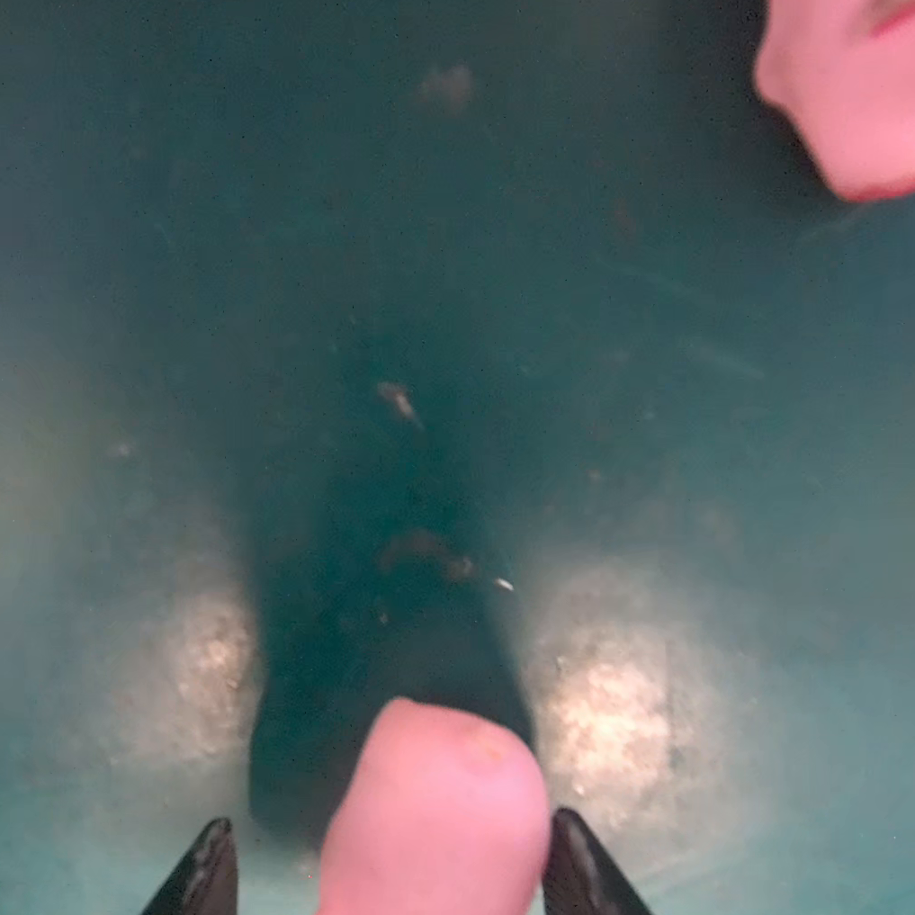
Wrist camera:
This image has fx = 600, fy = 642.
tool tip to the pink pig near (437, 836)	16 millimetres.
